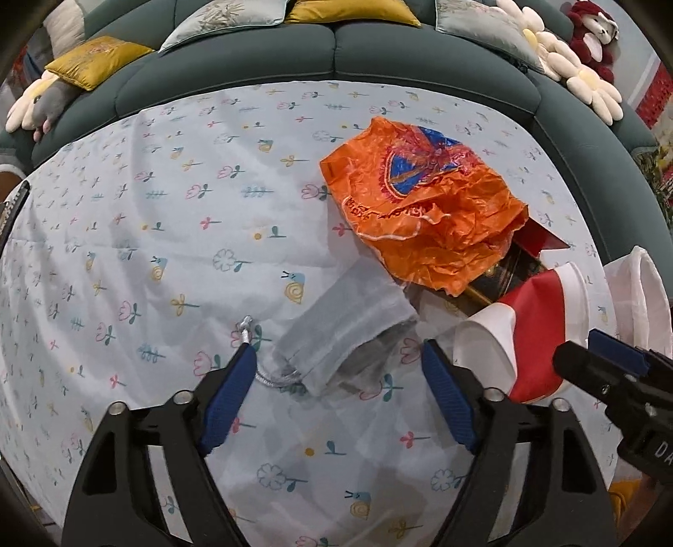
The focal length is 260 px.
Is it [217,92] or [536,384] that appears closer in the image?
[536,384]

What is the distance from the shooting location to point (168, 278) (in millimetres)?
149

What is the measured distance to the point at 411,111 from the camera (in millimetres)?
239

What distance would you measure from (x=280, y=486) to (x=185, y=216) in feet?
0.64

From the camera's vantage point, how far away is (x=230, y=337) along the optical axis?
13.8 centimetres

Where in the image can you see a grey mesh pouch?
(348,319)

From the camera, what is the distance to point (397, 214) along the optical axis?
0.427ft

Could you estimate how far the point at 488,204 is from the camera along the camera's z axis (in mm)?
119

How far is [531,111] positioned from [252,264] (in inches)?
38.25

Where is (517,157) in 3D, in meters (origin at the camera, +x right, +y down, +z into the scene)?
(0.209, -0.134, 0.224)

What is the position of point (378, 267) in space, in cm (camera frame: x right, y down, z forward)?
(2.3, -0.3, 14.2)

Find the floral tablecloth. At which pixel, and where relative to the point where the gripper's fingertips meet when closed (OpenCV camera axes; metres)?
[168,232], offset (-0.128, -0.066, 0.033)

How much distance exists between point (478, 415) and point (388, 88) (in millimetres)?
339

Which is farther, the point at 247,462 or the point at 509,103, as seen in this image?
the point at 509,103

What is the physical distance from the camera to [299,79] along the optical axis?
0.54 metres

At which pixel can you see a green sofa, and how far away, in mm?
(294, 63), 501 mm

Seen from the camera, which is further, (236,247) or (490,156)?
(490,156)

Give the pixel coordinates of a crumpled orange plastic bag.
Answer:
[420, 210]

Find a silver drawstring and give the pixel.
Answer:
[246, 332]

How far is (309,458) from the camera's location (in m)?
0.11

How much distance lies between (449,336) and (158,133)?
353 mm

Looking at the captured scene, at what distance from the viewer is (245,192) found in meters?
0.18
